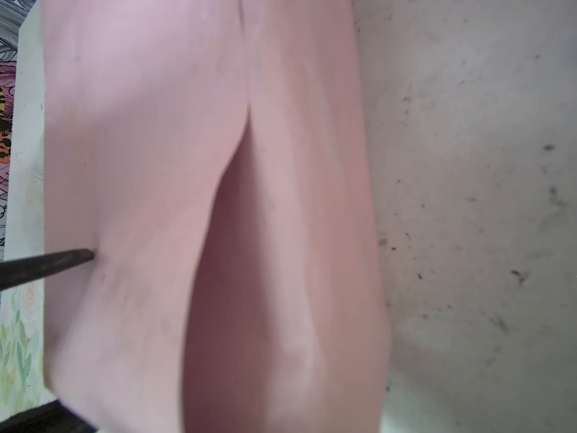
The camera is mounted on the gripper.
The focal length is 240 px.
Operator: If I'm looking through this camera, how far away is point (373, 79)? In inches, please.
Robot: approximately 4.5 inches
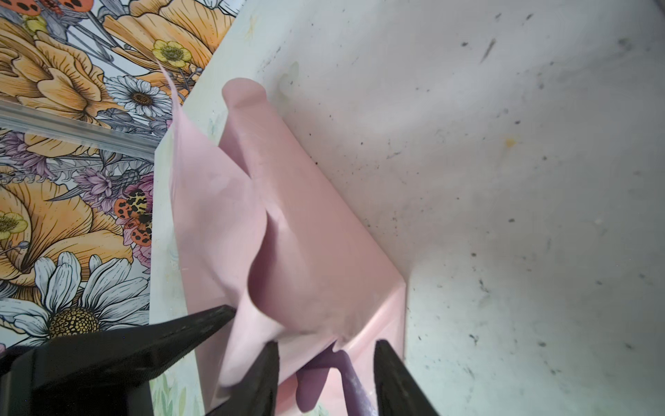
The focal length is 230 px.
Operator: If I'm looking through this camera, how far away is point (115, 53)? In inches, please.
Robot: approximately 16.8 inches
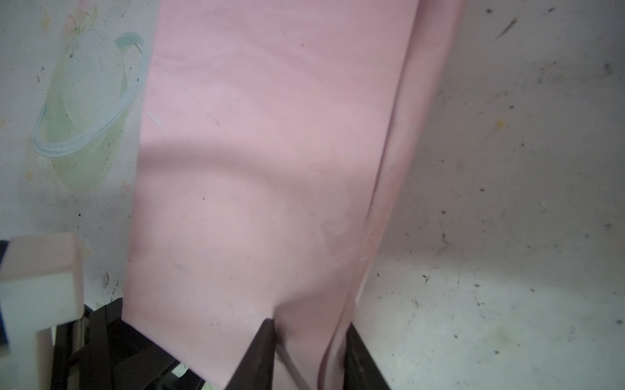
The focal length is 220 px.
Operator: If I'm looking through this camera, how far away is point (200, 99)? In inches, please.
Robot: approximately 4.0 inches
